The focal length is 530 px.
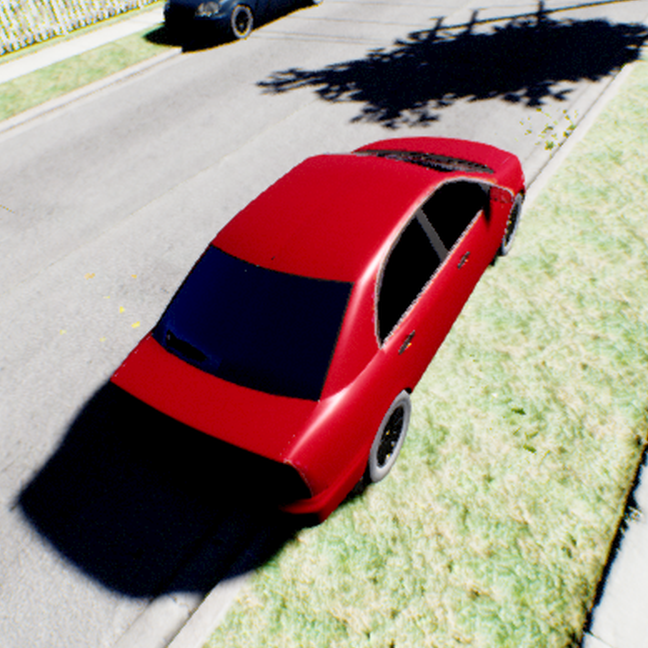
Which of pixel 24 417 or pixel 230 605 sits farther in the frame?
pixel 24 417

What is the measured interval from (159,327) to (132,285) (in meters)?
2.51

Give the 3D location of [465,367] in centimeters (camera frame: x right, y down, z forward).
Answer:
(129, 38, 486)

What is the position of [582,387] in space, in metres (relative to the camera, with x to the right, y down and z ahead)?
(2.23, 0.54, 4.60)

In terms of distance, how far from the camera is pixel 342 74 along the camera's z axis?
33.8ft

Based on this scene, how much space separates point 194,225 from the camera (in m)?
6.99

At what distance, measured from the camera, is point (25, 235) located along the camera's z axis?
7.14m

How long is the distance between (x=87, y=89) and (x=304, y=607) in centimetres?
1062

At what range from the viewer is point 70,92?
10.4m

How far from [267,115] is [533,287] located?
588 centimetres

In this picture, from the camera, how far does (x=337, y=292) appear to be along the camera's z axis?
11.5 ft

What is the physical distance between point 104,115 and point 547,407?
9193 millimetres

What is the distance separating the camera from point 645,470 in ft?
13.3

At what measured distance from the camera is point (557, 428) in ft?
14.2

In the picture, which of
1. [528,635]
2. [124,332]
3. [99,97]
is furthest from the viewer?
[99,97]

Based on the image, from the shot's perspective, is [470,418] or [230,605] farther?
[470,418]

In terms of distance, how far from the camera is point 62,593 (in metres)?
3.91

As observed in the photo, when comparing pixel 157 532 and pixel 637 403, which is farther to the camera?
pixel 637 403

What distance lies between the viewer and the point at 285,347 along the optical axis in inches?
136

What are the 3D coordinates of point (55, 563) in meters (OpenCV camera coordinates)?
(-1.97, 1.75, 4.06)

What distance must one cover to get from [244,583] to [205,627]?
13.2 inches

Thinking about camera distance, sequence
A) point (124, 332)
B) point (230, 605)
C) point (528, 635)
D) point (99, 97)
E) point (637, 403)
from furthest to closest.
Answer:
point (99, 97) > point (124, 332) > point (637, 403) > point (230, 605) > point (528, 635)

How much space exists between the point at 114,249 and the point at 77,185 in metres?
1.96
